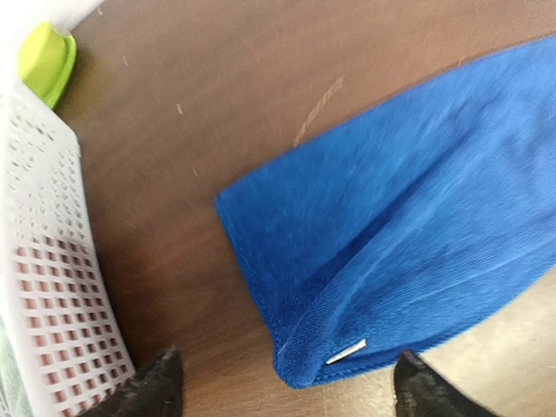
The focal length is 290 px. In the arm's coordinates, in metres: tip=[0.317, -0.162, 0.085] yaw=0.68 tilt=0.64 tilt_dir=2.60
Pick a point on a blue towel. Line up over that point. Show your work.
Blue towel: at (388, 234)
Going straight down, the gripper lands at: (317, 329)
Offset right in the image ≈ 0.040 m
Offset up in the image ≈ 0.054 m
Image right, in the arm's axes = (cos(yaw), sin(yaw)) = (cos(0.68), sin(0.68)) = (0.778, 0.629)
Image up, in the arm's axes = (-sin(yaw), cos(yaw)) = (-0.629, 0.778)
Move = offset right × image right + offset up × image up = 0.040 × (0.778, 0.629) + 0.054 × (-0.629, 0.778) = (-0.003, 0.067) m
New position = tip + move = (0.317, -0.162) + (-0.003, 0.067) = (0.314, -0.095) m
Distance to move = √((-0.003)² + 0.067²) = 0.067 m
Lined up before the move (within 0.02 m)? 0.067 ≥ 0.02, so no
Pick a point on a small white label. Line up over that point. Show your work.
Small white label: at (360, 345)
Going straight down, the gripper lands at: (317, 329)
Offset right in the image ≈ 0.024 m
Offset up in the image ≈ -0.010 m
Image right, in the arm's axes = (cos(yaw), sin(yaw)) = (cos(0.68), sin(0.68)) = (0.778, 0.629)
Image up, in the arm's axes = (-sin(yaw), cos(yaw)) = (-0.629, 0.778)
Move = offset right × image right + offset up × image up = 0.024 × (0.778, 0.629) + (-0.010) × (-0.629, 0.778) = (0.025, 0.007) m
New position = tip + move = (0.317, -0.162) + (0.025, 0.007) = (0.342, -0.155) m
Distance to move = √(0.025² + 0.007²) = 0.026 m
Lined up before the move (within 0.02 m)? 0.026 ≥ 0.02, so no
